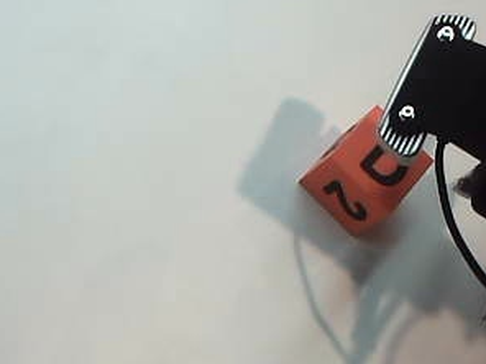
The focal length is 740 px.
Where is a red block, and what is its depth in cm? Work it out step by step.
Pixel: (357, 179)
Endpoints: (336, 141), (398, 204)
Size in the image = √((398 − 336)² + (204 − 141)²) = 88 px
Physical size ≈ 5.3 cm
Distance from the camera = focal length × physical size / size in the image = 740 × 5.3 / 88 = 44.6 cm
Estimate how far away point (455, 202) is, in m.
0.52
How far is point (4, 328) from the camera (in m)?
0.40
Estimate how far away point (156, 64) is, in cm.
47.8
